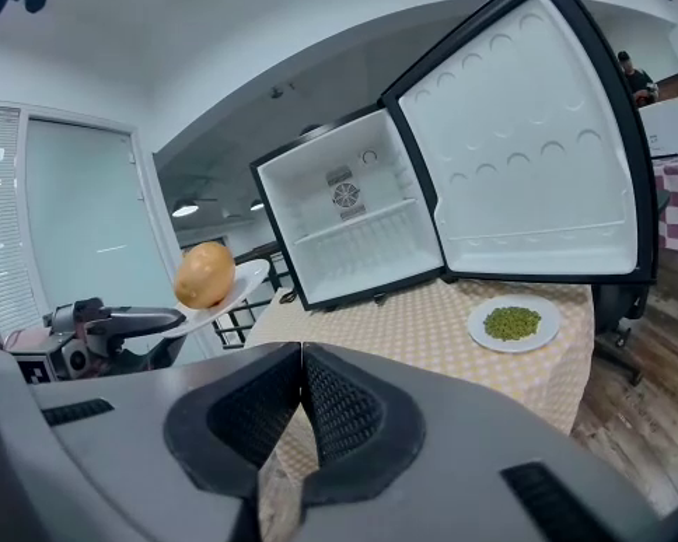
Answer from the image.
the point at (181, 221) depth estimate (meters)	3.18
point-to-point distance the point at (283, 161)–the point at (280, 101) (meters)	2.68
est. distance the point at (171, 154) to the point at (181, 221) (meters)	2.23
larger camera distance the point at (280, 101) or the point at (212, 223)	point at (212, 223)
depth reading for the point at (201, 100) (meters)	1.13
